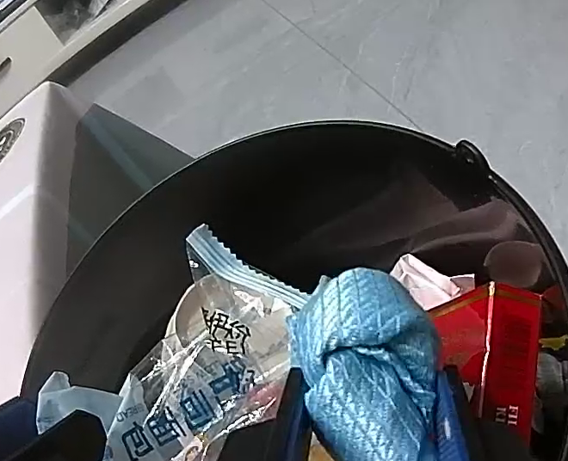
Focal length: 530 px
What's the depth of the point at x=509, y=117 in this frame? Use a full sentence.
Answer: The point at x=509, y=117 is at a depth of 76.5 cm.
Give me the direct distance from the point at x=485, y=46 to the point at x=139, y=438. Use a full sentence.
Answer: The point at x=139, y=438 lies at a distance from the point at x=485, y=46 of about 94.2 cm.
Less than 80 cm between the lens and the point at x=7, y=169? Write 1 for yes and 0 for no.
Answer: 1
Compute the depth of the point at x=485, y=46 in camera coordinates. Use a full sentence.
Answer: Seen from the camera, the point at x=485, y=46 lies at a depth of 89.9 cm.
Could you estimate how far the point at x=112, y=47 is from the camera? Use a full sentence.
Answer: The point at x=112, y=47 sits 178.3 cm from the camera.
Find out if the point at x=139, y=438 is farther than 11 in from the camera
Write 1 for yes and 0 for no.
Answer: 0
